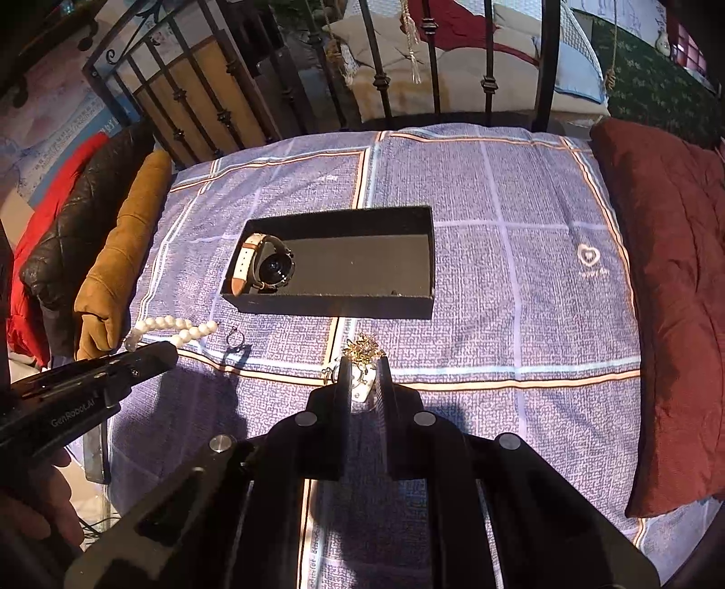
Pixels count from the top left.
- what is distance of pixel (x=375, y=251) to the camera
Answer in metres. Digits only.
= 0.28
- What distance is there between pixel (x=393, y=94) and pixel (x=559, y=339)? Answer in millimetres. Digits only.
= 1005
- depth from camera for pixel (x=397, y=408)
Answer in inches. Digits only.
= 3
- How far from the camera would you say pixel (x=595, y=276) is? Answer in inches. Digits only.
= 8
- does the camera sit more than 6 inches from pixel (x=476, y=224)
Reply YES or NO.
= YES
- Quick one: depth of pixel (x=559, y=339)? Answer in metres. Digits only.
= 0.20
